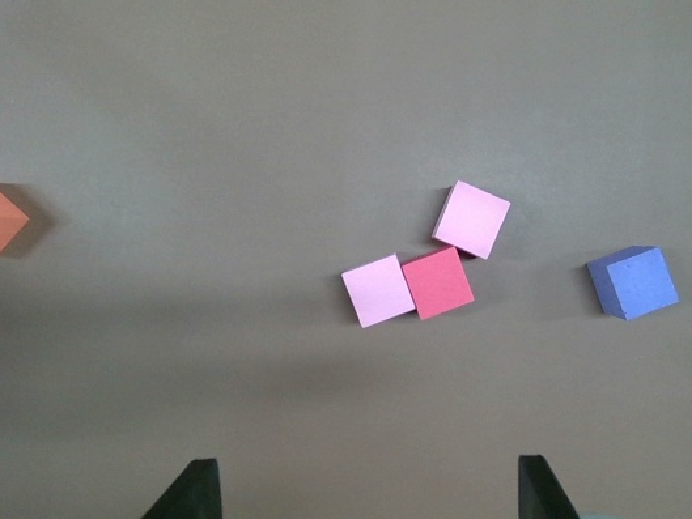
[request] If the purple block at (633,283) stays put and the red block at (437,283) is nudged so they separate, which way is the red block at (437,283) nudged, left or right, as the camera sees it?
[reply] left
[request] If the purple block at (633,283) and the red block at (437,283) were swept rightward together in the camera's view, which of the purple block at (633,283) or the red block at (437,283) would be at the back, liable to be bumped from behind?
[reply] the red block
